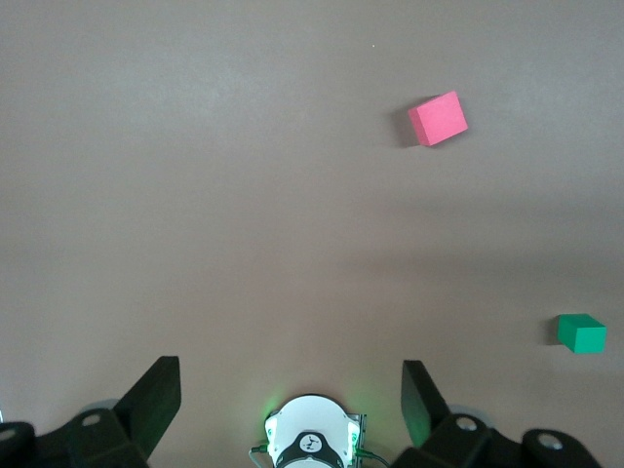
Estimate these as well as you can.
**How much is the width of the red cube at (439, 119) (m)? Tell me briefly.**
Measured across, the red cube at (439, 119) comes to 0.071 m.

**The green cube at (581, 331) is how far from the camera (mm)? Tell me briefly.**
Along the camera's viewing axis, the green cube at (581, 331) is 641 mm out.

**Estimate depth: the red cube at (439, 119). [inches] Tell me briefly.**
The red cube at (439, 119) sits 21.6 in from the camera.

